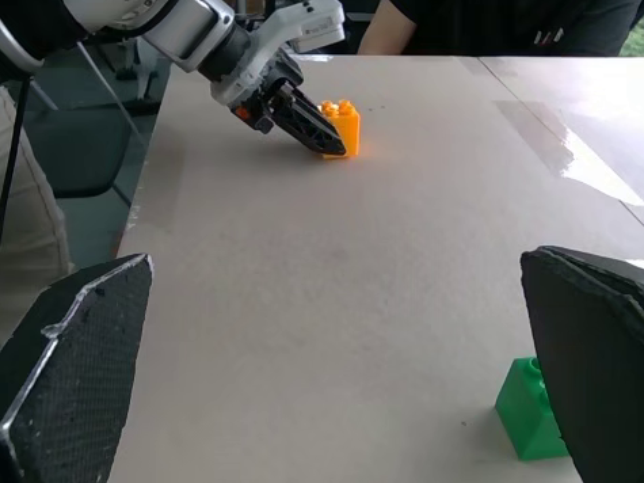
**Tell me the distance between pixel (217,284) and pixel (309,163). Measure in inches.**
6.2 inches.

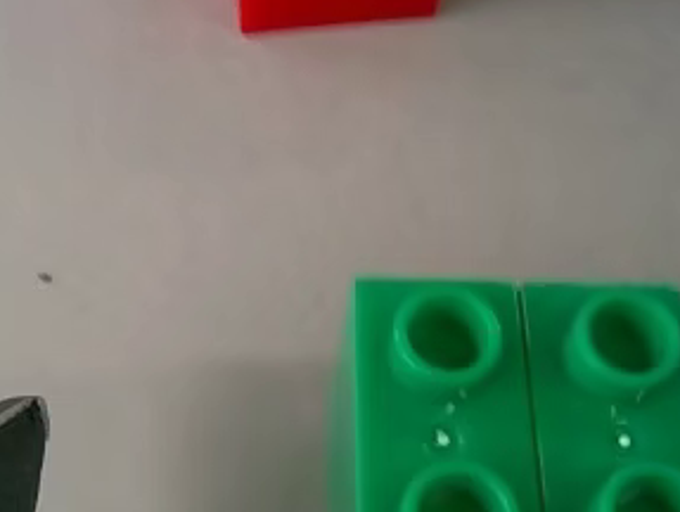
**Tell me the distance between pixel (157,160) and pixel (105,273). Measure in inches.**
0.8 inches.

